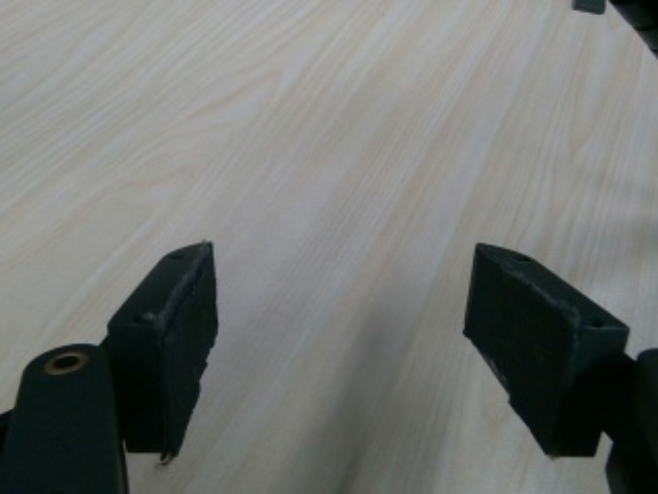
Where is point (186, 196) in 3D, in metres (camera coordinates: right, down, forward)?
(-0.067, -0.023, 0.204)

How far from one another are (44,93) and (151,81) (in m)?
0.060

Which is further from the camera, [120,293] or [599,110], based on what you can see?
[599,110]

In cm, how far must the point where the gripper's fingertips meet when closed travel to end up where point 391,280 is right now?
7.3

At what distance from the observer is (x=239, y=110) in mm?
243

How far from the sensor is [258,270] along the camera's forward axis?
0.600ft

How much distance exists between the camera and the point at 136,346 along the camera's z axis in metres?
0.068

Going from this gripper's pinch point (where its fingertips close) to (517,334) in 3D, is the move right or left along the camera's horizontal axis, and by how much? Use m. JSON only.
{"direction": "right", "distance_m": 0.033}

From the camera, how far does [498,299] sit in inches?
3.69

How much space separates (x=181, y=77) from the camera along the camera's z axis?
25.9 cm

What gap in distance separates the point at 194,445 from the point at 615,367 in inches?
4.78

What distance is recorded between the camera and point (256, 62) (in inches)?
10.66

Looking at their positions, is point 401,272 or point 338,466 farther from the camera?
point 401,272

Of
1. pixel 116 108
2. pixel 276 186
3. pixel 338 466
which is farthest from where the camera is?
pixel 116 108

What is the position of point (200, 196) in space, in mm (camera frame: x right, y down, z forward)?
(-60, -23, 205)

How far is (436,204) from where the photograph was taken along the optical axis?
0.210 meters

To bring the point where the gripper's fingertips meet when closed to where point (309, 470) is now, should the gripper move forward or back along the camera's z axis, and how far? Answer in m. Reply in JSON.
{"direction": "forward", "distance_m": 0.026}

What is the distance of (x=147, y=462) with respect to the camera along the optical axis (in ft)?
0.451

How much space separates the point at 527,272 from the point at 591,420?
28mm

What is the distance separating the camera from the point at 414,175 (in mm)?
220

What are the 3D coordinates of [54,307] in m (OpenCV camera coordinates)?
(-0.107, 0.024, 0.167)

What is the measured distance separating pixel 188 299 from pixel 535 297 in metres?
0.063

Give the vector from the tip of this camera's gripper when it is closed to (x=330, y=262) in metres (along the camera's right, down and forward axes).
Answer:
(-0.003, -0.001, 0.073)

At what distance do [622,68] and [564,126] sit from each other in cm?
8.0

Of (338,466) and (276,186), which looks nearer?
(338,466)

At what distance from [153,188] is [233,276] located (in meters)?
0.065

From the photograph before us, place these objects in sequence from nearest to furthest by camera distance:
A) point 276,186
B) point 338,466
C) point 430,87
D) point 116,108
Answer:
point 338,466, point 276,186, point 116,108, point 430,87
